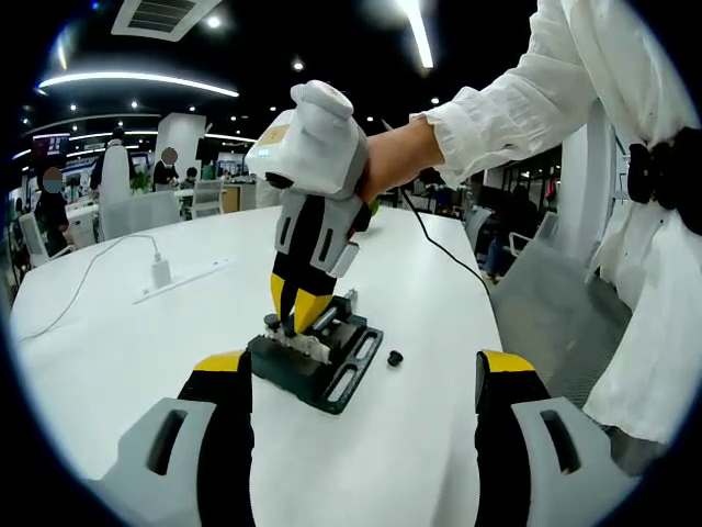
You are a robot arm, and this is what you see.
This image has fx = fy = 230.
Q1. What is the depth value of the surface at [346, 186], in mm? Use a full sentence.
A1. The depth of the surface at [346, 186] is 163 millimetres.

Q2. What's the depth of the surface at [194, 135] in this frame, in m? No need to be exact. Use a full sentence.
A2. Seen from the camera, the surface at [194, 135] lies at a depth of 4.26 metres.

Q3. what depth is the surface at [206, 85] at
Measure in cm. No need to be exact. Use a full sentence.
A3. Looking through the camera, the surface at [206, 85] is about 290 centimetres away.

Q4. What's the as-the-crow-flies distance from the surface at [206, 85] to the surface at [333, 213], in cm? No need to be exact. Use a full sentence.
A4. Between the surface at [206, 85] and the surface at [333, 213], the distance is 531 centimetres.

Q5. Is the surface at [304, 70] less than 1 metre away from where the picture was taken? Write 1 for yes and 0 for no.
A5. 0

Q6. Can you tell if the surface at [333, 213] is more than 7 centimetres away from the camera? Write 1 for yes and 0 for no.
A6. 1

